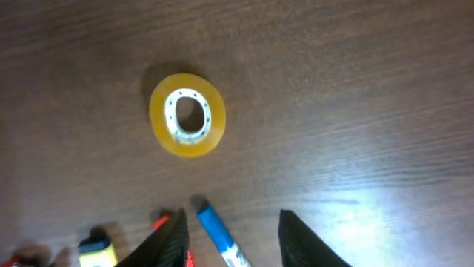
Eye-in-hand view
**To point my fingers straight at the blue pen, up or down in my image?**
down

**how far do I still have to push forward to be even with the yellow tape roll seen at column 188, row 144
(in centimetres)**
approximately 7.8 cm

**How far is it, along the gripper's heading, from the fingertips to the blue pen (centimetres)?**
approximately 6.5 cm

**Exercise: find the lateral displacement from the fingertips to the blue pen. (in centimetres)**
0.7 cm to the left

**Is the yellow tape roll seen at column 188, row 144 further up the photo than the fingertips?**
yes

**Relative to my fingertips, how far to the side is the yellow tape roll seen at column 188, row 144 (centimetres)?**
3.3 cm to the left

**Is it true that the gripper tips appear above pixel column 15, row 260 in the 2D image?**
yes

